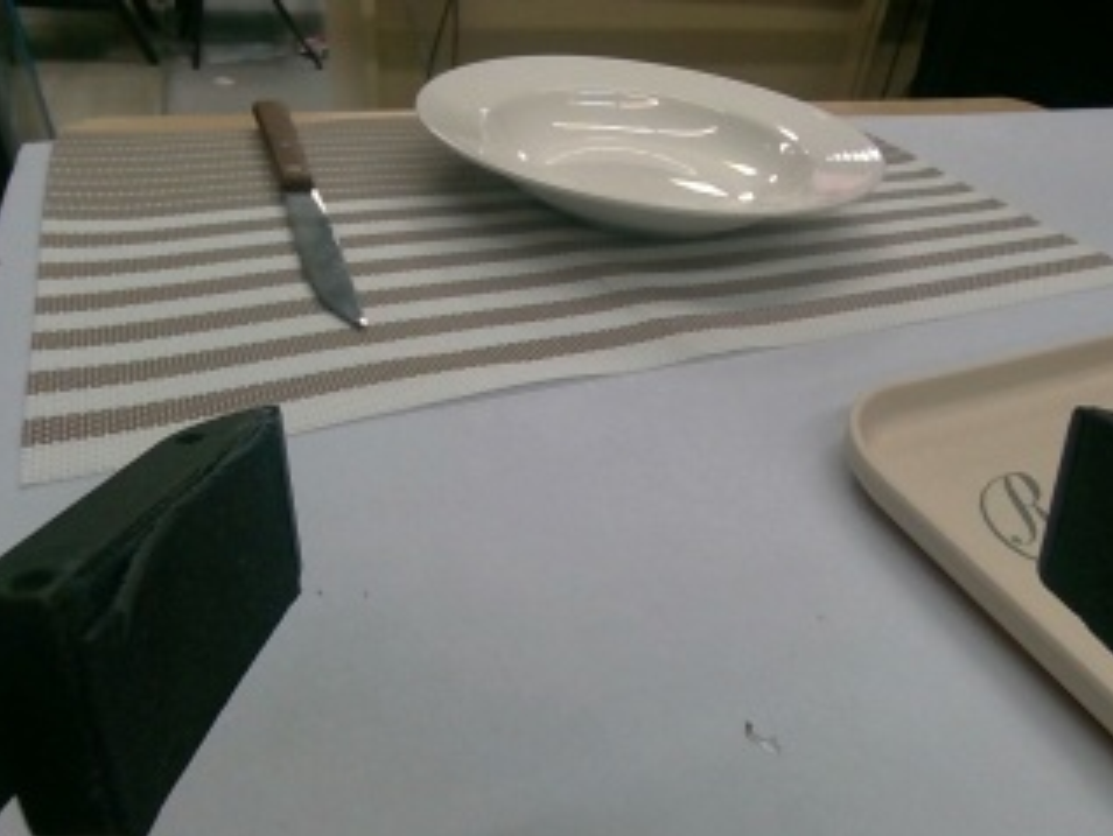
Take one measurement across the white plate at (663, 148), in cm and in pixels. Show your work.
Actual size ≈ 19.6 cm
Opposite edges: (417, 101), (866, 191)
Apparent size = √((866 - 417)² + (191 - 101)²) = 458 px
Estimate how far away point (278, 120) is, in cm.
35.9
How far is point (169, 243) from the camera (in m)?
0.279
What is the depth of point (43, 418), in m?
0.198
